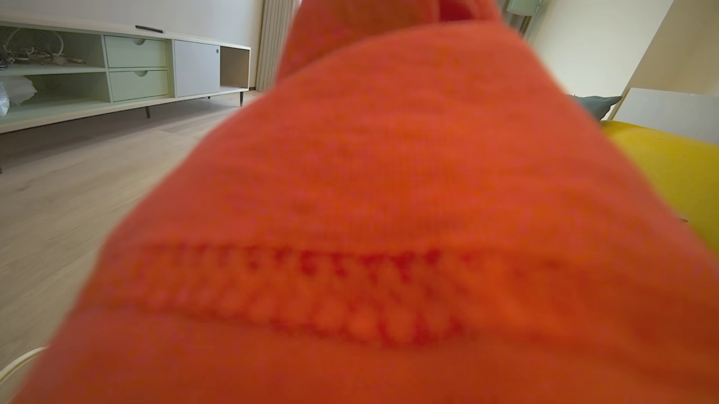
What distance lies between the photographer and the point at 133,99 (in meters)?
1.376

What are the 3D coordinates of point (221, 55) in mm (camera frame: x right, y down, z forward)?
(-991, -1087, 2008)

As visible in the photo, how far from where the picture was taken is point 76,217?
2.786 ft

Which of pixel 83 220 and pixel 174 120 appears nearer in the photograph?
pixel 83 220

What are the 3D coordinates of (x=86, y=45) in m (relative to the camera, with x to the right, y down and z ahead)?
(-1.145, -0.673, 1.123)

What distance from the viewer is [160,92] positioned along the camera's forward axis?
153.7 centimetres

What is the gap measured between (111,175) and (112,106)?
40.1cm

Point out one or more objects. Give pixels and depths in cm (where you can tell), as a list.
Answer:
- yellow cushion (673, 169): 93.4 cm
- low cabinet (112, 73): 121.2 cm
- garment (393, 224)

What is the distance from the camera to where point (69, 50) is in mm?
1117

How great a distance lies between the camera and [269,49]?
325.6 cm

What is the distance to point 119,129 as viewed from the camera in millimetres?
1503

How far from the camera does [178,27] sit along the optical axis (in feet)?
6.461

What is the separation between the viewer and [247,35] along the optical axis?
2955mm

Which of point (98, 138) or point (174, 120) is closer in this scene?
point (98, 138)

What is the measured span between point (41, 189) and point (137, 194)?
294 millimetres

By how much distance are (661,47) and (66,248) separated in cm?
292.5

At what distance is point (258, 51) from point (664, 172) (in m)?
3.656

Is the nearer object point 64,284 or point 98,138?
point 64,284
